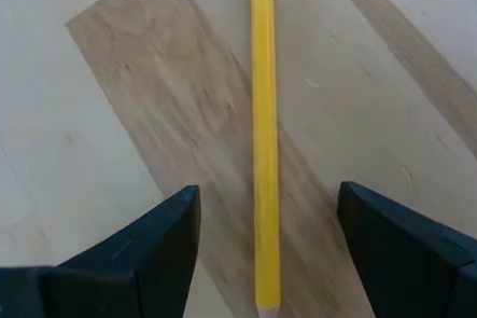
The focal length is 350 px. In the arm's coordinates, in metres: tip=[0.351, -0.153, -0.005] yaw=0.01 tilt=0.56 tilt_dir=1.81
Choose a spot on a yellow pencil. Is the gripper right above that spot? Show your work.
Yellow pencil: pixel (267, 227)
Going straight down, the gripper lands at: (268, 199)
Error right in the picture: about 0.000 m
Error up in the picture: about -0.009 m
Picture right, in the arm's axes = (cos(yaw), sin(yaw)) = (cos(0.01), sin(0.01)) = (1.000, 0.010)
Picture up, in the arm's axes = (-sin(yaw), cos(yaw)) = (-0.010, 1.000)
Move = error right * picture right + error up * picture up = 0.000 * (1.000, 0.010) + (-0.009) * (-0.010, 1.000) = (0.000, -0.009) m
Target = tip + move = (0.351, -0.153) + (0.000, -0.009) = (0.351, -0.162) m
Length of the move = sqrt(0.000^2 + (-0.009)^2) = 0.009 m
Lined up (within 0.02 m)? 0.009 < 0.02, so yes
